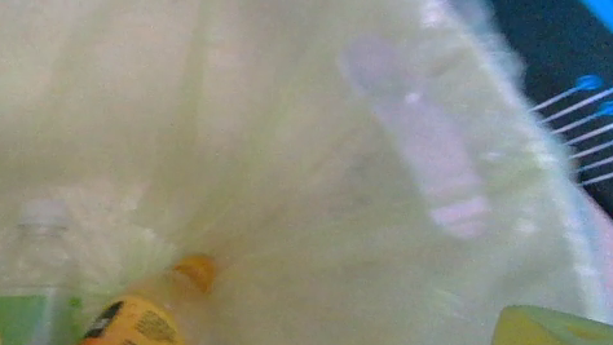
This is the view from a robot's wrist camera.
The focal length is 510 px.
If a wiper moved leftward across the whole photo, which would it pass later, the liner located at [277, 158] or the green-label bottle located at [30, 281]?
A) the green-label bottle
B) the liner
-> A) the green-label bottle
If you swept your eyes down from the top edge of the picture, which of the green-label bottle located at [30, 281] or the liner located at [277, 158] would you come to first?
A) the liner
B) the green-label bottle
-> A) the liner
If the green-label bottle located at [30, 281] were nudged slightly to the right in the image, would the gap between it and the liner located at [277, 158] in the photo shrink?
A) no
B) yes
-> B) yes
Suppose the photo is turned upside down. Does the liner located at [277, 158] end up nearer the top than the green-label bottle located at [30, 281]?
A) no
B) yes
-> A) no
